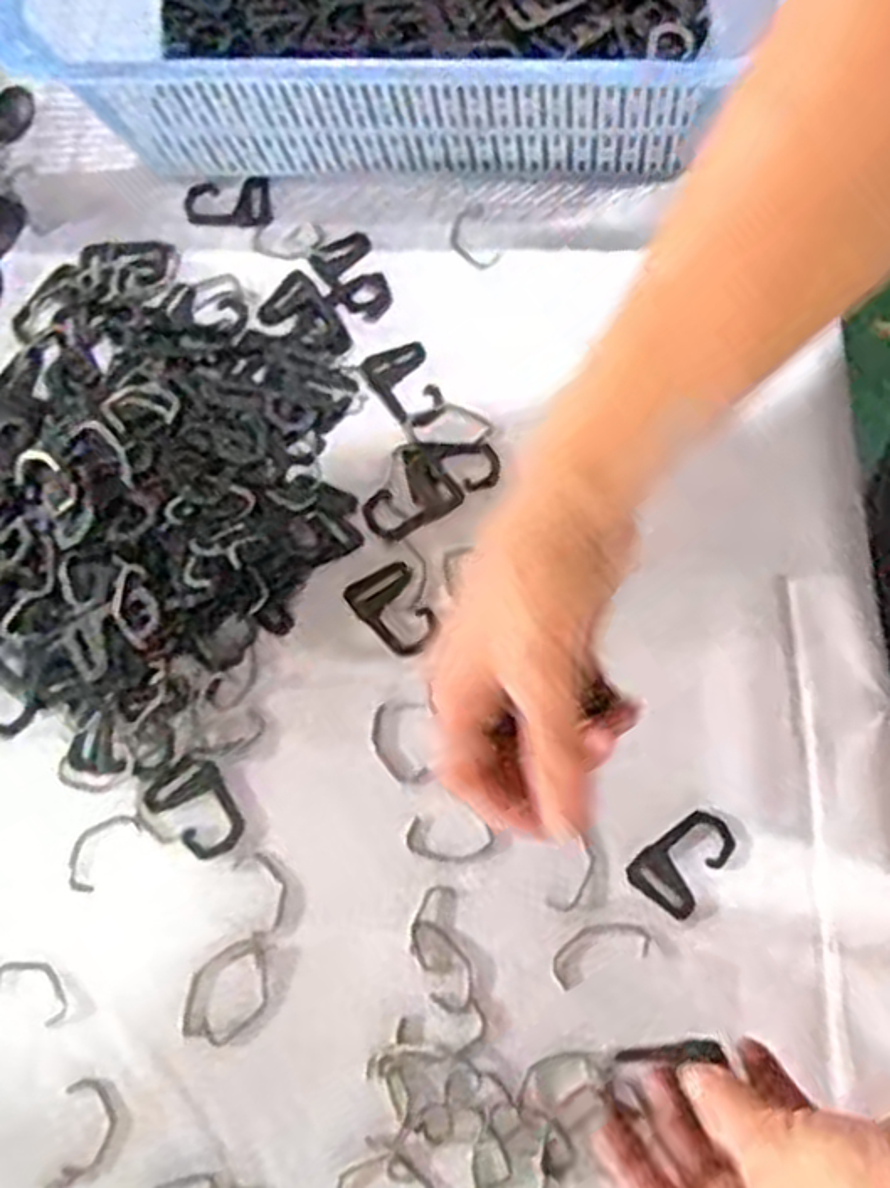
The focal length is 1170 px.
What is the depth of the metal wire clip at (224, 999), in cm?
44.2
